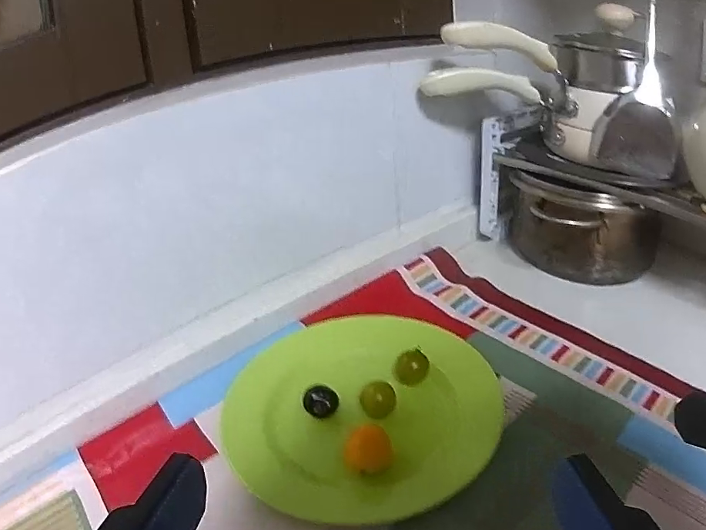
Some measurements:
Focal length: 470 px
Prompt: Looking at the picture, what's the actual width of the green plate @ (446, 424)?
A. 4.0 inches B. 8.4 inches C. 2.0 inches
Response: B. 8.4 inches

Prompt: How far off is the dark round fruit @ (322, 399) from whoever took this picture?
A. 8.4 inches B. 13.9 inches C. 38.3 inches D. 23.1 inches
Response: B. 13.9 inches

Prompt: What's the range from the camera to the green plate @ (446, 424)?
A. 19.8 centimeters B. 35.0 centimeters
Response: B. 35.0 centimeters

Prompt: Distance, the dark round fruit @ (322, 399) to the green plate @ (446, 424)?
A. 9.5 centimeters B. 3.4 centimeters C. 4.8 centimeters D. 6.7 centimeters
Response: A. 9.5 centimeters

